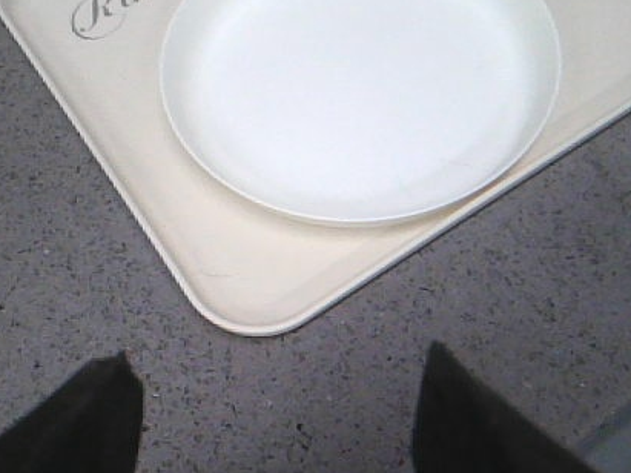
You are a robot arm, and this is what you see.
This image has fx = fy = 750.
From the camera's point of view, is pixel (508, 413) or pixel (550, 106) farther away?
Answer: Looks like pixel (550, 106).
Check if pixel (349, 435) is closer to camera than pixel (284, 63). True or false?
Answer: True
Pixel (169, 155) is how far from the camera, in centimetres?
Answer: 35.1 centimeters.
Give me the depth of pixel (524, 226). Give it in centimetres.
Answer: It's roughly 33.0 centimeters from the lens.
